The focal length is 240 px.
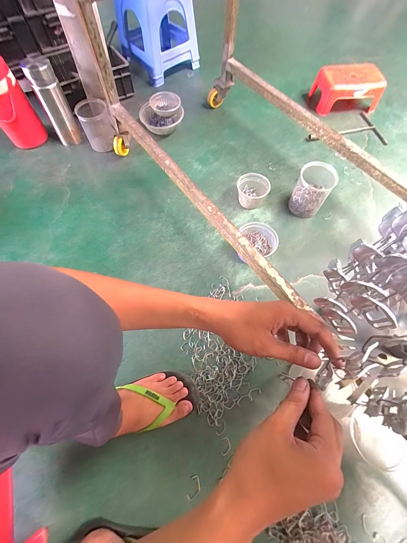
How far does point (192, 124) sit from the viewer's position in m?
1.069

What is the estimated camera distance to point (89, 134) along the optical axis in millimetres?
953

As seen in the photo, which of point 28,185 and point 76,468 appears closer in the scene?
point 76,468

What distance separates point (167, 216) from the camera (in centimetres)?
80.9

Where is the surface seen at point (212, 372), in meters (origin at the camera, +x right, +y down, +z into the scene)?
(0.022, 0.249, 0.602)

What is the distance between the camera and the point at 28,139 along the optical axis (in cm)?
93.1

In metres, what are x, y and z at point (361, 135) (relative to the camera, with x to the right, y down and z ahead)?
(0.616, -0.530, 0.952)

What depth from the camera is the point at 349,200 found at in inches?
32.56

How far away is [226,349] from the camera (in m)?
0.625

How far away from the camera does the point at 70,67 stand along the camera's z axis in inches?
40.05

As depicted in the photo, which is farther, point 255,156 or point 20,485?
point 255,156

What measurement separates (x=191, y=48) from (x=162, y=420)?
4.741ft

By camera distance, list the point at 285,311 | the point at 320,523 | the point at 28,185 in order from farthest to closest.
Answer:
the point at 28,185, the point at 320,523, the point at 285,311

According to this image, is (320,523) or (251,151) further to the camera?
(251,151)

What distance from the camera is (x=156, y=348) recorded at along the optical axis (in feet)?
2.073

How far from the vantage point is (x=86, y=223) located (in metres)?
0.789

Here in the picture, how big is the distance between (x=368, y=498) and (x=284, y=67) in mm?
1590

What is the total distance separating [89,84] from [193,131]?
0.402 m

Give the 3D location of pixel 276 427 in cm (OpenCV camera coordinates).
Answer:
(7.1, 15.2, 23.9)

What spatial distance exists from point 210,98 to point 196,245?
675mm

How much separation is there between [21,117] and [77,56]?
29.1cm

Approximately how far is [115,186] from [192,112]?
1.806 feet

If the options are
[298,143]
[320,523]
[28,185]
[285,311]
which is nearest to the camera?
[285,311]
